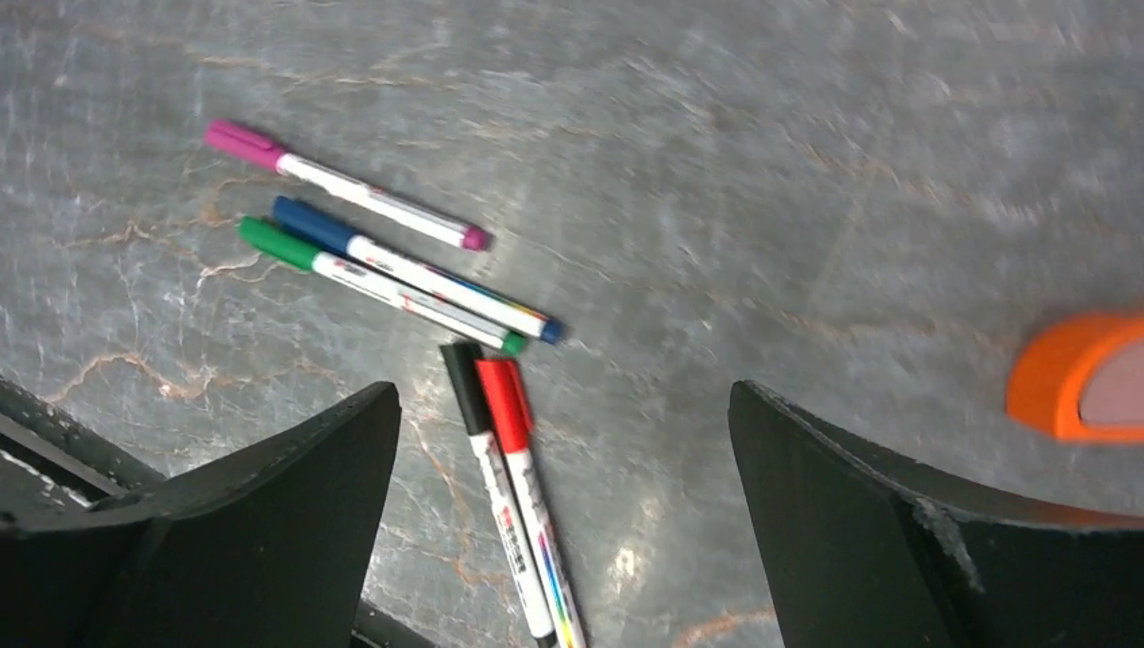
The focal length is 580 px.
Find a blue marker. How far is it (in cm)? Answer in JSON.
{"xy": [304, 222], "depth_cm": 25.6}
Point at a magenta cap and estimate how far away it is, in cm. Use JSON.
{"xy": [236, 141], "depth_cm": 26.0}
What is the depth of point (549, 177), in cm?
24.3
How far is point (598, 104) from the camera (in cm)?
23.6
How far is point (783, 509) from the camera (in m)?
0.112
